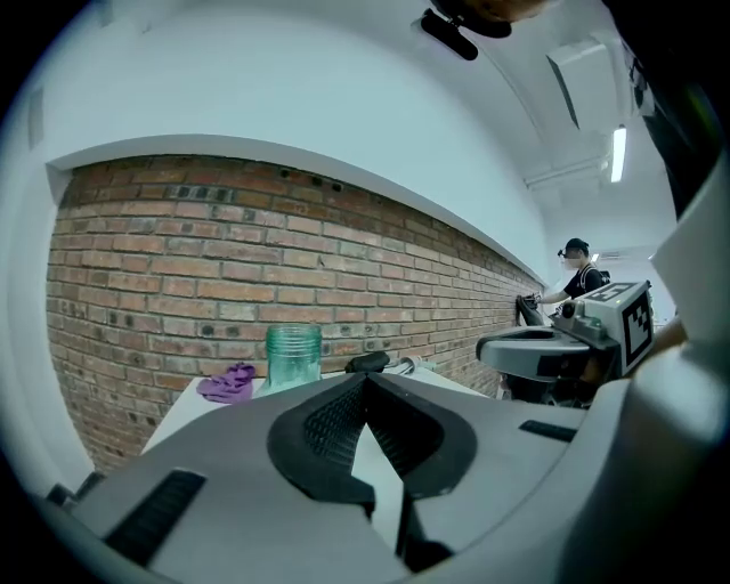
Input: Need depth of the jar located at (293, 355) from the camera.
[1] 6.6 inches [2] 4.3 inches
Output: 1
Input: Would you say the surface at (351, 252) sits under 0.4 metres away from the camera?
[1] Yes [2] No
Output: 2
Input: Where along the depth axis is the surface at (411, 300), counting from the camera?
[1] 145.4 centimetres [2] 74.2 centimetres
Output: 2
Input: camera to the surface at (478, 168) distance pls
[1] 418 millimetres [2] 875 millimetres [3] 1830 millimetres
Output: 2
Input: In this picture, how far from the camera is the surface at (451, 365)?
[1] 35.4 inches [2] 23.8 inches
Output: 1
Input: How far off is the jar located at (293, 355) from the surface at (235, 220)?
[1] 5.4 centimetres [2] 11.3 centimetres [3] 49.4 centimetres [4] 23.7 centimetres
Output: 3
